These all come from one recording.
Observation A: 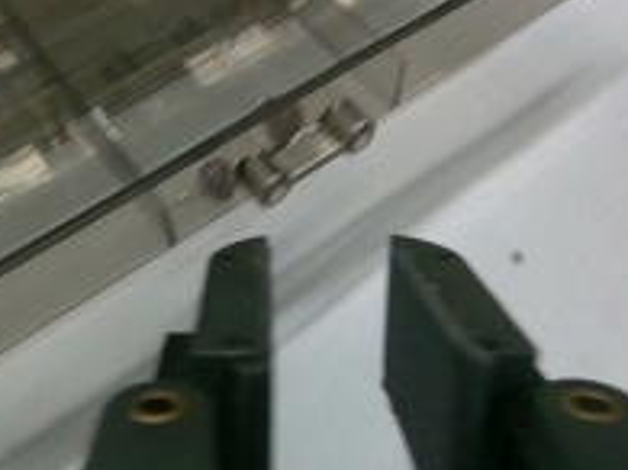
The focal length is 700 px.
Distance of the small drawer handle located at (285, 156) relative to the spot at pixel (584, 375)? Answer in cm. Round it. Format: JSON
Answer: {"answer_cm": 10}
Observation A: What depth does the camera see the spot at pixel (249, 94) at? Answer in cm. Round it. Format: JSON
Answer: {"answer_cm": 24}
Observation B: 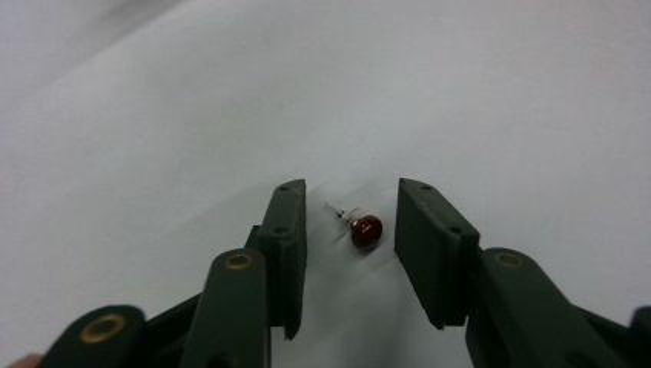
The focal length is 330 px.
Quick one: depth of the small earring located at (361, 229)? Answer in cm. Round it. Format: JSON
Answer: {"answer_cm": 11}
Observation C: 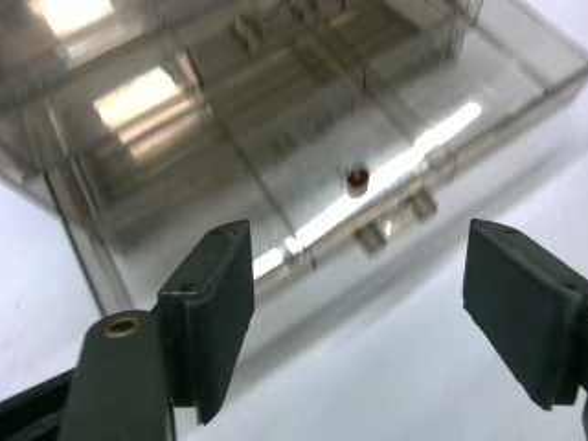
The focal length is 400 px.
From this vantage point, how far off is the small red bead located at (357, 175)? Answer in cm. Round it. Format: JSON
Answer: {"answer_cm": 22}
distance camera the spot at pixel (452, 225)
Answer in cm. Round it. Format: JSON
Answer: {"answer_cm": 20}
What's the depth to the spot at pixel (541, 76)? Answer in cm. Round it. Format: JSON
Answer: {"answer_cm": 19}
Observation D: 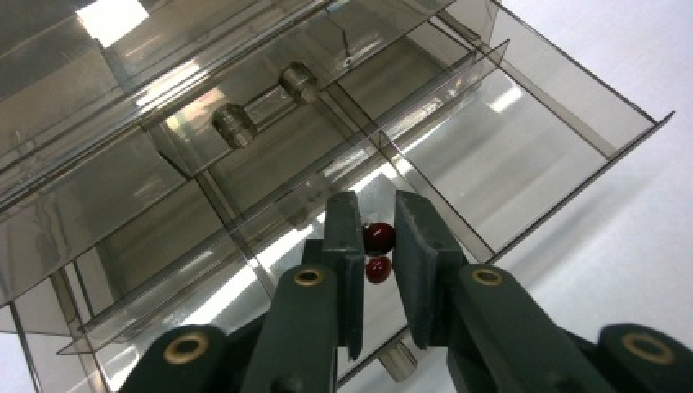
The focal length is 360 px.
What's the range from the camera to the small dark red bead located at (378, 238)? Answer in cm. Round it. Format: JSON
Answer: {"answer_cm": 10}
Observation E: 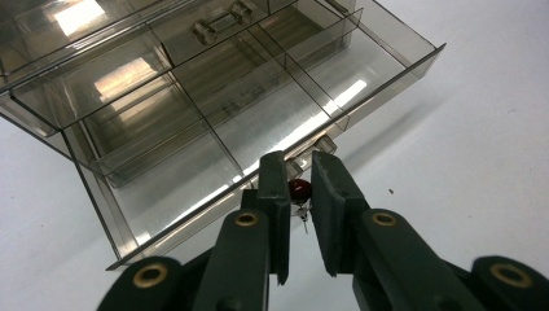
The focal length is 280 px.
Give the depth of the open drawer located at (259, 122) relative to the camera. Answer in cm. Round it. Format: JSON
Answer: {"answer_cm": 24}
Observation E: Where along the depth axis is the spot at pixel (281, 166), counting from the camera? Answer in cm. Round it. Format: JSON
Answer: {"answer_cm": 10}
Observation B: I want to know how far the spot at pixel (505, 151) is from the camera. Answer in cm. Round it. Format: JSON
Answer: {"answer_cm": 12}
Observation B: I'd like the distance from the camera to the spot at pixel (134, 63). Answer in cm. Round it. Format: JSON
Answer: {"answer_cm": 13}
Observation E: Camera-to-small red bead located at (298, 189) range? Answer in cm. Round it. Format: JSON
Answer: {"answer_cm": 11}
